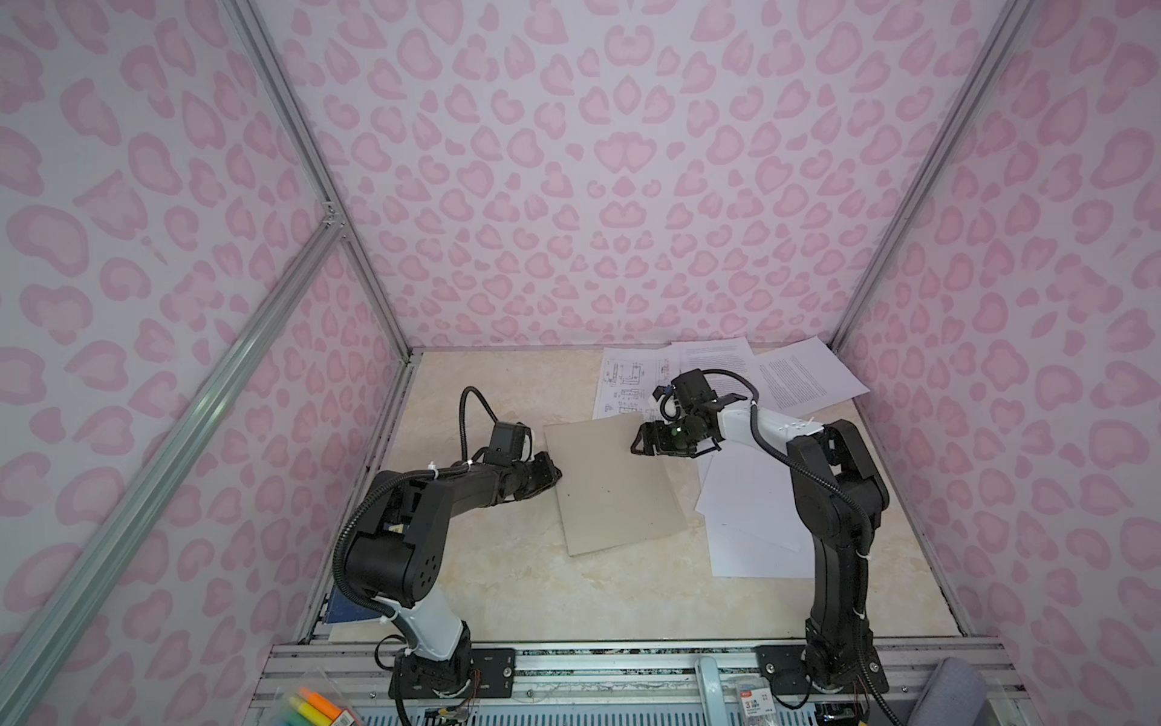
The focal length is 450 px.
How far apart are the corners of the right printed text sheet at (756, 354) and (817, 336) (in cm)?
19.3
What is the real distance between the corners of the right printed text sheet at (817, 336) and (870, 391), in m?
0.205
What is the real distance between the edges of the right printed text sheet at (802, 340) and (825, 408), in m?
0.216
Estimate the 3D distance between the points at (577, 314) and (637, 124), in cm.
47.0
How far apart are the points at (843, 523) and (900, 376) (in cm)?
65.2
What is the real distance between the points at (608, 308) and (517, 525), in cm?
57.9
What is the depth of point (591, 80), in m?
0.798
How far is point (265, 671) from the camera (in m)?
0.761
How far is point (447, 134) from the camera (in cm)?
85.9
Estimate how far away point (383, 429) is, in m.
1.117
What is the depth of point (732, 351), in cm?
122.0
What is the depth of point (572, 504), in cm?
93.9
